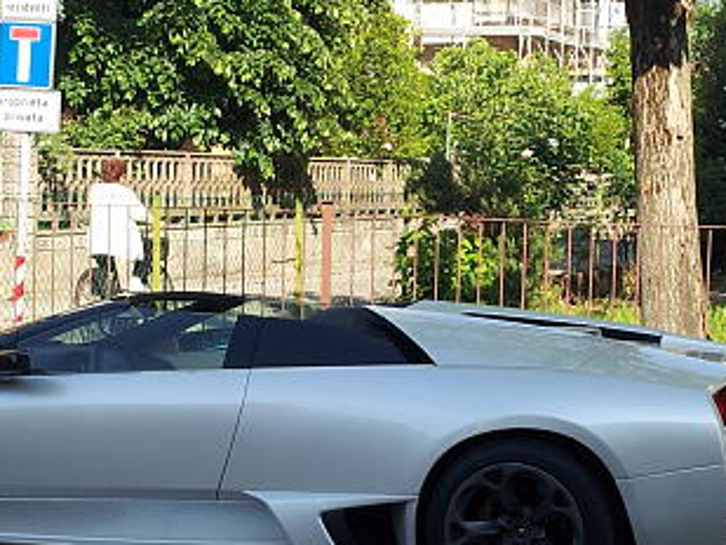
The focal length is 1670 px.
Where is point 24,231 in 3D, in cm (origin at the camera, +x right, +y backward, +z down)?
(-223, -1096, -27)

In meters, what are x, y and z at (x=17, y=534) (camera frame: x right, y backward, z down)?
(-1.45, -6.93, 1.10)

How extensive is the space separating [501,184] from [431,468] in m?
9.76

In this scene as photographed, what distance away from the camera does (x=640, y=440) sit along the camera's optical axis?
241 inches

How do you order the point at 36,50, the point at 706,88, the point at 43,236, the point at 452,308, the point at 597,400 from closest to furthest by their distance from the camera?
the point at 597,400, the point at 452,308, the point at 36,50, the point at 43,236, the point at 706,88

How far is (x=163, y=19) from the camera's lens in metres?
24.4

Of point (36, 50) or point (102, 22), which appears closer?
point (36, 50)

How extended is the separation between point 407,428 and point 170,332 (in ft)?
4.12

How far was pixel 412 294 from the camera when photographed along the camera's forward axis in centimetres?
1202

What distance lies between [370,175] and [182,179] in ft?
22.3

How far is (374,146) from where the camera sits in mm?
32302

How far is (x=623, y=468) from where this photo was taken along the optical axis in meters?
6.12

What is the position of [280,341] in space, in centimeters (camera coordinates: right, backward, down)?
(-34, -685, 29)

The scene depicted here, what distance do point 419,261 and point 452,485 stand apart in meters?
6.02

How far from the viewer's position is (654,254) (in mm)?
10321

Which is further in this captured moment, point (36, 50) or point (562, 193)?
point (562, 193)

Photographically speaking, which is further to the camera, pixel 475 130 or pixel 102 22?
pixel 102 22

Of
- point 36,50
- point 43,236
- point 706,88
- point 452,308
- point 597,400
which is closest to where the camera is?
point 597,400

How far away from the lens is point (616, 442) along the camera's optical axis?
20.1 ft

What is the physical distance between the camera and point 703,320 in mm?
10462

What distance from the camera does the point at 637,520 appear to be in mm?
6123

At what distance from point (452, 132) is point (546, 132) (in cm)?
125

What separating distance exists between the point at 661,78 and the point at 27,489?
5394 millimetres
